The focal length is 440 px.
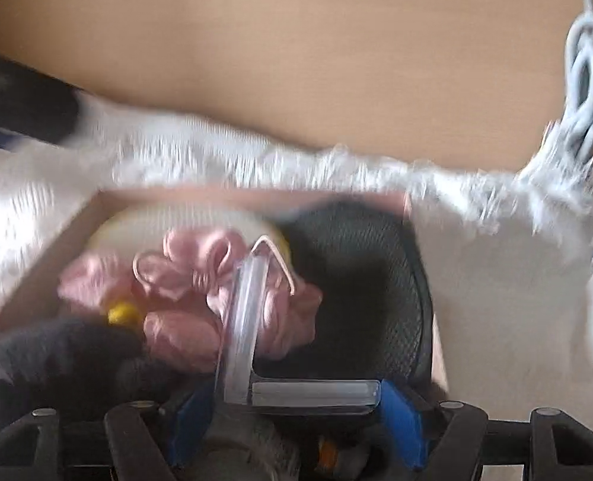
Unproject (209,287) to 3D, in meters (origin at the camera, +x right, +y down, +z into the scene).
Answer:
(-0.033, 0.017, 0.166)

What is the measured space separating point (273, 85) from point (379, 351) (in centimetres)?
21.5

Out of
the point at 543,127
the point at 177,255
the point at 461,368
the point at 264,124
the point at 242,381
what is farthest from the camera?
the point at 264,124

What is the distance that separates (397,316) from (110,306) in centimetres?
11.1

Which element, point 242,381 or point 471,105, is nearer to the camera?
point 242,381

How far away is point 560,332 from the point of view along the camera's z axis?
22.3 centimetres

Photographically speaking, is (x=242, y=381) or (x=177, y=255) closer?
(x=242, y=381)

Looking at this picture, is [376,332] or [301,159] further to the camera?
[301,159]

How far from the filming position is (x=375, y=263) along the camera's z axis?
7.63 inches

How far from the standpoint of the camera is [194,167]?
0.972 feet

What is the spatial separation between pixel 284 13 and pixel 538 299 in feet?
0.824

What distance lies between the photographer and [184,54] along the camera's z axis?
0.310m

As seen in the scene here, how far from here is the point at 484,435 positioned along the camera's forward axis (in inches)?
3.01

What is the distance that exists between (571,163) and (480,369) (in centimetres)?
13.5

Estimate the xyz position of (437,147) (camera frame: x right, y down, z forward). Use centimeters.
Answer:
(9.9, -6.7, 29.7)

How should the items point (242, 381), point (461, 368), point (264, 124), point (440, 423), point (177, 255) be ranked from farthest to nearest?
point (264, 124), point (461, 368), point (177, 255), point (242, 381), point (440, 423)

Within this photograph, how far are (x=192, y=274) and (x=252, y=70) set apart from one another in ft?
0.636

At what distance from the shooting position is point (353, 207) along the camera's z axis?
0.231 meters

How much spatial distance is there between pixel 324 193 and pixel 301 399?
0.138 metres

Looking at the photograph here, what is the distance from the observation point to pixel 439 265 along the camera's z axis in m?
0.263

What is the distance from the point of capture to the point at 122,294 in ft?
0.512

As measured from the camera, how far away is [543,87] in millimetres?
252

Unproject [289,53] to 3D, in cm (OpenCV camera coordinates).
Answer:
(-0.5, -13.2, 29.2)
